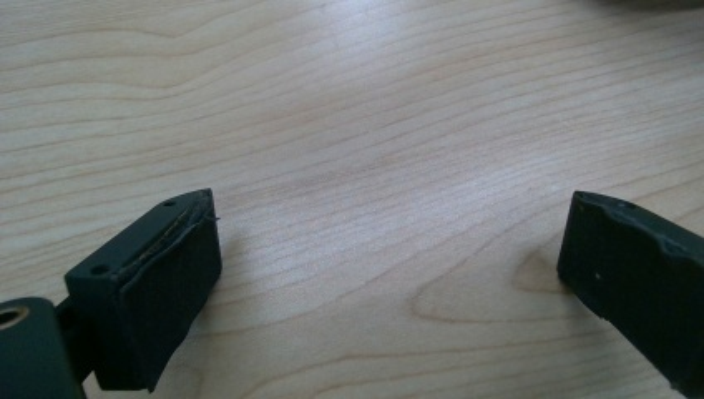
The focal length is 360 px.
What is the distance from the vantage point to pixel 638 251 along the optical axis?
63 mm

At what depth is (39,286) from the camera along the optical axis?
0.316ft

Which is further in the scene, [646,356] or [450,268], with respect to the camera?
[450,268]

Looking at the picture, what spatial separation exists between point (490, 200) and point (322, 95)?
0.064m

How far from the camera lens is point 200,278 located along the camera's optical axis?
0.079m

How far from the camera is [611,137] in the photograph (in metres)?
0.114

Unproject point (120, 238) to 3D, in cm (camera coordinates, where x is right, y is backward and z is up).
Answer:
(-4.3, -6.6, -0.7)

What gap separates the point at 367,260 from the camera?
0.322 feet

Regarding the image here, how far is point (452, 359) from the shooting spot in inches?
3.44

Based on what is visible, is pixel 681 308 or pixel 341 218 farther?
pixel 341 218

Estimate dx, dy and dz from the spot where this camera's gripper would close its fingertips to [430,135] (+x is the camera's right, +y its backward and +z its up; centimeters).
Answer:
(1.5, -0.3, 2.2)

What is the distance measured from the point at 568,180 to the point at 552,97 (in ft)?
0.104

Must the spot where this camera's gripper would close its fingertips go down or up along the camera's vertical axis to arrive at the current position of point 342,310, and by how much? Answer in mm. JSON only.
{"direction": "down", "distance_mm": 26}

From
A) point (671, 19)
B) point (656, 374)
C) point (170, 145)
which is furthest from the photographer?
point (671, 19)

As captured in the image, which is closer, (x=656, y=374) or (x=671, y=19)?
(x=656, y=374)

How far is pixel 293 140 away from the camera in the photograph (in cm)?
11.4

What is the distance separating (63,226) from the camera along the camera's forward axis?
4.06 inches

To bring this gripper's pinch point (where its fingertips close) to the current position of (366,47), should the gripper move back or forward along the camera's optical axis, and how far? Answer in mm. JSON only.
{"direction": "forward", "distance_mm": 19}

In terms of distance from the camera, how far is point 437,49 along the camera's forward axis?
13.0 centimetres

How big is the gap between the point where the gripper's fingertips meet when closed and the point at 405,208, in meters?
0.009

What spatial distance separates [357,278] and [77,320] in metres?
0.060

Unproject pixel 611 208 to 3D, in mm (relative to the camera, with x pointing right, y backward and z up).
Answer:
(50, -69, -2)

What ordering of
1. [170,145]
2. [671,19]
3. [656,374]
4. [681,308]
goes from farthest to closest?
[671,19]
[170,145]
[656,374]
[681,308]

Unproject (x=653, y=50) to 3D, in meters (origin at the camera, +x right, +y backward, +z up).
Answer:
(0.108, -0.129, 0.054)

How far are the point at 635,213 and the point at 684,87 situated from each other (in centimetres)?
9.0

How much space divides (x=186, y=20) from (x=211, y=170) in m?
0.069

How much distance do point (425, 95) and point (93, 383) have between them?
0.119 metres
